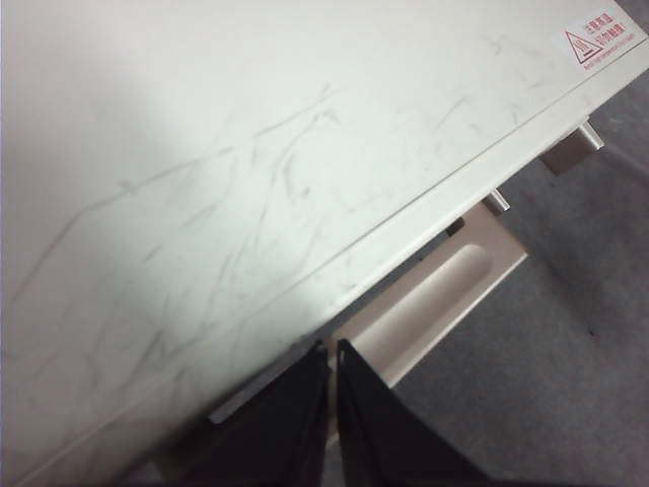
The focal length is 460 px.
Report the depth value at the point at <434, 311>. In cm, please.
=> 15 cm.
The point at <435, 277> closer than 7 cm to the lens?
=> No.
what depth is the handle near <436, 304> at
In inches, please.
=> 6 in.
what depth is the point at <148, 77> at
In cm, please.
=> 11 cm.
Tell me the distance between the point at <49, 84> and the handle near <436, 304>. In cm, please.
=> 12 cm.
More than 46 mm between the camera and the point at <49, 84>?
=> Yes.
